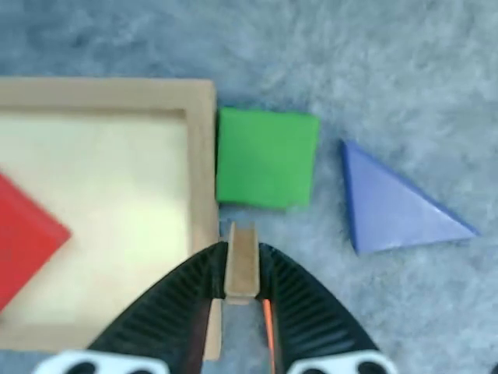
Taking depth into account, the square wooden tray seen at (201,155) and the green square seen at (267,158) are 2.4cm apart.
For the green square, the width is 3.6cm.
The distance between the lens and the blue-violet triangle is 13.9cm.
